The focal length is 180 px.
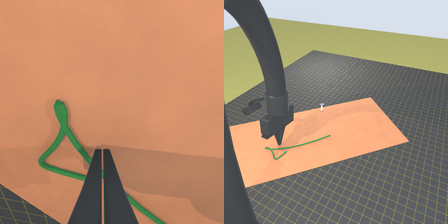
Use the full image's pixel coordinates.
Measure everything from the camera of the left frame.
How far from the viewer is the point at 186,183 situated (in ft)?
0.469

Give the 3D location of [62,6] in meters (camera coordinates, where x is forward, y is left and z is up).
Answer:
(0.088, 0.024, 0.051)

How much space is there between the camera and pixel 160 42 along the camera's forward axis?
9.1 centimetres

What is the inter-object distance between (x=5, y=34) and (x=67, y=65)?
0.038 m

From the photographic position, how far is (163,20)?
8.6 centimetres

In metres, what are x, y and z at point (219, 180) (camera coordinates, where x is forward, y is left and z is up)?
(0.136, -0.077, -0.049)

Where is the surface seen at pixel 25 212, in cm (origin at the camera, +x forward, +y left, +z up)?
(20.9, 10.1, -11.8)

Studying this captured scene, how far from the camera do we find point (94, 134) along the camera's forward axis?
0.129 m

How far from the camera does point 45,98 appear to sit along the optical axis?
0.118 metres

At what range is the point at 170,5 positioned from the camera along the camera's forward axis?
8.3 centimetres

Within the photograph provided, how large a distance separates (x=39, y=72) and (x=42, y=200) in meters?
0.141

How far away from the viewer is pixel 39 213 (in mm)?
206

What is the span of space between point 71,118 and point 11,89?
0.044 meters

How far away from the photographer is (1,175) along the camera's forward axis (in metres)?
0.173

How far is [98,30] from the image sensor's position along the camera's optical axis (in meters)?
0.092
